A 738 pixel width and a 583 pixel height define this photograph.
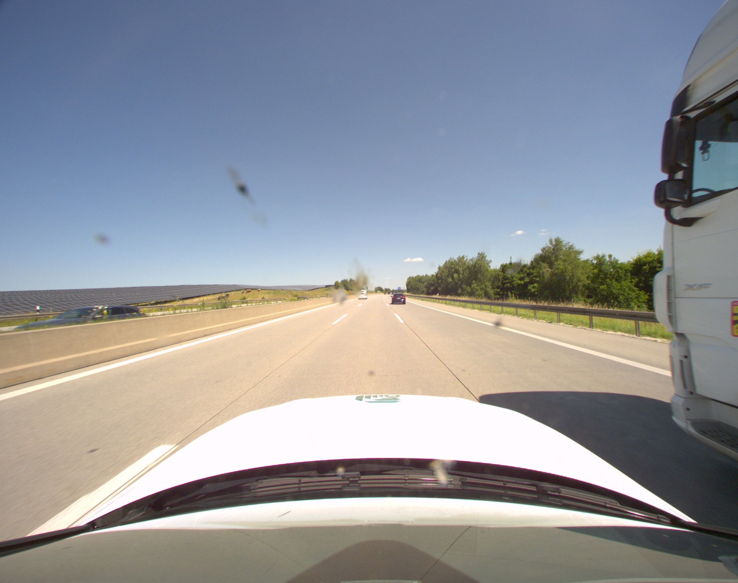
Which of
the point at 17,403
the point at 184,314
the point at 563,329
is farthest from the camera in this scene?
the point at 563,329

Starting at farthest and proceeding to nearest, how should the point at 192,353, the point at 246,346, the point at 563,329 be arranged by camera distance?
the point at 563,329, the point at 246,346, the point at 192,353

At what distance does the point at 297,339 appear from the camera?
29.7 ft

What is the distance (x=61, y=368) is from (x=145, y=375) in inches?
76.4

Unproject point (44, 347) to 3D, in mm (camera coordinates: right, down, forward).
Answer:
(-6405, 1108, 5360)

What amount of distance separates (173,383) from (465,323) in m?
11.1

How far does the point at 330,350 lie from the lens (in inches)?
286

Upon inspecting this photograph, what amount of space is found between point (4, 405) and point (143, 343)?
375 centimetres

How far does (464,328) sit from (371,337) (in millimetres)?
4243

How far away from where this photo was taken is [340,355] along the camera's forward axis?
22.2 ft

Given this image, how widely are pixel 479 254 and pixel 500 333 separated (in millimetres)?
61171

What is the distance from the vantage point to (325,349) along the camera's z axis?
7402mm

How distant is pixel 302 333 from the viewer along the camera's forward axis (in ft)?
34.6

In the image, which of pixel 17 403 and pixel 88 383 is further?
pixel 88 383

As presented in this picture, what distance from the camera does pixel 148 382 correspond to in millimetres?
4864

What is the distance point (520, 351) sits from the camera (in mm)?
6871

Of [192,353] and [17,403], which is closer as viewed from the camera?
[17,403]

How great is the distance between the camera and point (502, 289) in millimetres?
63706

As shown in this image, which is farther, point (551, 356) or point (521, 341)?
point (521, 341)

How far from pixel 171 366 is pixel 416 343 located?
6.05 metres

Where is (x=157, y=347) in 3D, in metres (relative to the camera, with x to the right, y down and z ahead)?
(-6.27, 1.65, 7.99)

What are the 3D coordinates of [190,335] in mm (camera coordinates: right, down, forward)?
(-6264, 1547, 9434)

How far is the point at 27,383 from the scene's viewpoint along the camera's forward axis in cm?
489
